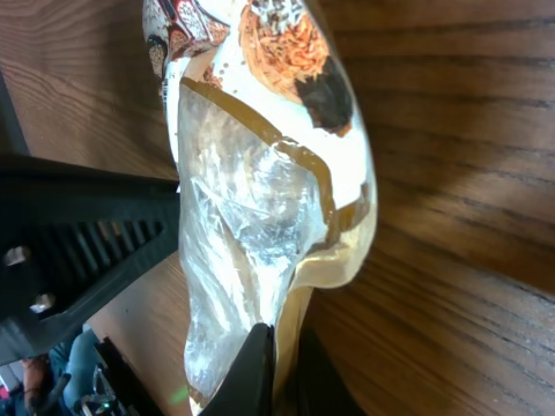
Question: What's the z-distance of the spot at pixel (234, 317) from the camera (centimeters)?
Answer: About 12.5 cm

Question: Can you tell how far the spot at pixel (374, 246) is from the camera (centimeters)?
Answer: About 11.4 cm

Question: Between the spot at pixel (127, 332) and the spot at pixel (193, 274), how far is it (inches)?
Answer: About 12.8 in

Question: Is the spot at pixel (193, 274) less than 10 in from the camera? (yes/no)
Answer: Yes

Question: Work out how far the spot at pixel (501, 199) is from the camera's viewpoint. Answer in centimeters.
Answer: About 8.2 cm

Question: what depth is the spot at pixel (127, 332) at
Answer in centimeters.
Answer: About 41.2 cm

